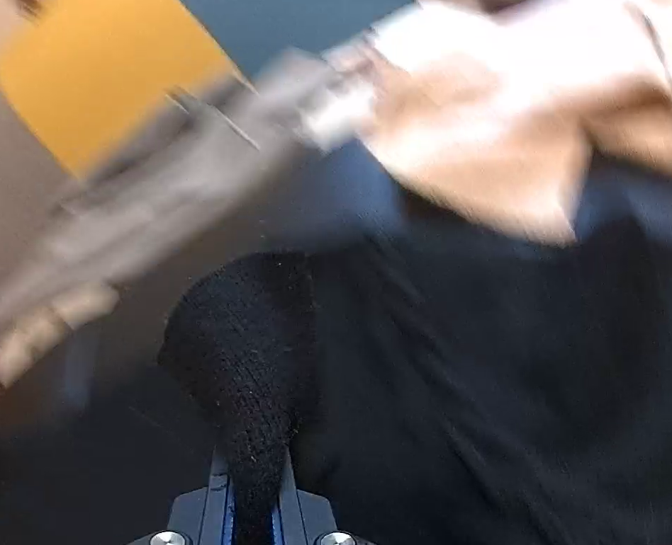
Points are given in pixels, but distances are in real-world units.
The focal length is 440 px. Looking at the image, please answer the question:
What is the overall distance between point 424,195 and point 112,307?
249mm

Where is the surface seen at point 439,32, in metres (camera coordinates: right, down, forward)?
(0.167, -0.353, 0.563)

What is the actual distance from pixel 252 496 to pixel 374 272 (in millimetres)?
102

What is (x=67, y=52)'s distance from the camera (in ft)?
2.081

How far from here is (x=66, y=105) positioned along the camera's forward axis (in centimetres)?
67.1

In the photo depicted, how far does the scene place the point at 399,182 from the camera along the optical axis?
0.233 m

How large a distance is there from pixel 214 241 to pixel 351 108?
1.072 ft

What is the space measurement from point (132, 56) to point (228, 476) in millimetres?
795

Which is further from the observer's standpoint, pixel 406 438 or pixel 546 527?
pixel 406 438

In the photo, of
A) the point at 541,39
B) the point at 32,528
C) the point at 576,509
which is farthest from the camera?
the point at 541,39

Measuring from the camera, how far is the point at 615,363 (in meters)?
0.110

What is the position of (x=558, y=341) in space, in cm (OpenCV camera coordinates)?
(7.1, 1.8, 12.4)

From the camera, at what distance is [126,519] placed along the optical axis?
14.9 cm

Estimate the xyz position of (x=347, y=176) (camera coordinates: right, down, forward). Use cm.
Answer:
(0.8, -5.9, 26.4)

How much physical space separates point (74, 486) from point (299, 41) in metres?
0.760

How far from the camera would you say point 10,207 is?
72.4cm

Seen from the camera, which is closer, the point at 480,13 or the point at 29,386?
the point at 29,386

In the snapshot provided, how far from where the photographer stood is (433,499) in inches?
4.24

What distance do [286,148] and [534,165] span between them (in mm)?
382

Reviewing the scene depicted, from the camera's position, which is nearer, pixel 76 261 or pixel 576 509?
pixel 576 509

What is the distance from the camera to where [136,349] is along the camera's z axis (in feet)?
0.813

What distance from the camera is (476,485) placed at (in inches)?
4.11

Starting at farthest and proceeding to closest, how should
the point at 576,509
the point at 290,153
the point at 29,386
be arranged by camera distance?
1. the point at 290,153
2. the point at 29,386
3. the point at 576,509
